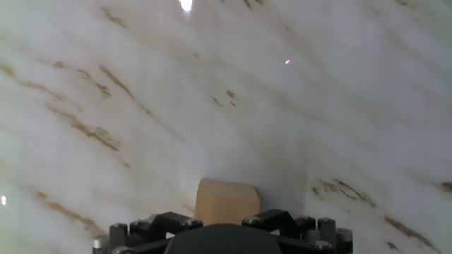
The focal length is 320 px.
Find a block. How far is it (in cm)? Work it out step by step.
Position in the image: (228, 202)
Edge pixels: (196, 201), (259, 209)
Span in the image = √((259 - 196)² + (209 - 201)²) = 64 px
True span ≈ 5.9 cm
Distance = focal length · true span / span in the image = 320 · 5.9 / 64 = 29.5 cm
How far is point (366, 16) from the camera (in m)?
0.351
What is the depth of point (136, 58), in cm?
34.5
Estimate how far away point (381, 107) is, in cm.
35.5
